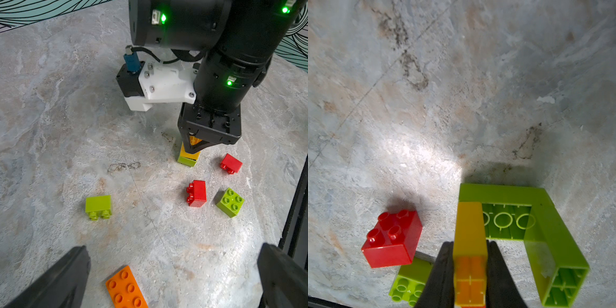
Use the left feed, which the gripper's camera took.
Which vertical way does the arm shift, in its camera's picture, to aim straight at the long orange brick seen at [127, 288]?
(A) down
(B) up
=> A
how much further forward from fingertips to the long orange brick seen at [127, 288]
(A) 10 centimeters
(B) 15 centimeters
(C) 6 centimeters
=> C
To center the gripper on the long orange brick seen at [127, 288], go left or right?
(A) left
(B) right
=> A
